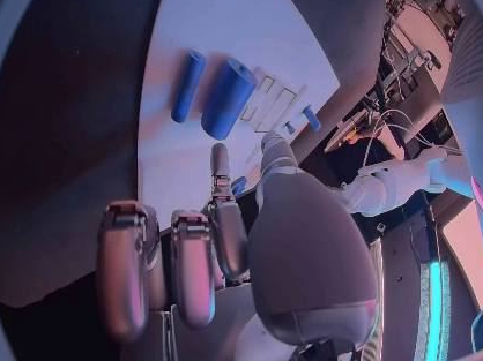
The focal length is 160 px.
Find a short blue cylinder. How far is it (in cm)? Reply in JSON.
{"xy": [236, 82], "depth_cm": 11.1}
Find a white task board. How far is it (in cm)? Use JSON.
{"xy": [231, 22], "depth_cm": 9.1}
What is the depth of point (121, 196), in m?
0.152
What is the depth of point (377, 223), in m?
2.493
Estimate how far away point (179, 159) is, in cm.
18.5
